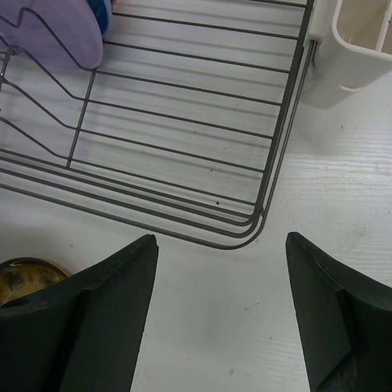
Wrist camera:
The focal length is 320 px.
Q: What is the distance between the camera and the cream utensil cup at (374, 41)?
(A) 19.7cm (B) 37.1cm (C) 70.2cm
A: A
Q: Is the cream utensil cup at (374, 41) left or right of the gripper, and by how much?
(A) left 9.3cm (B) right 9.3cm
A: B
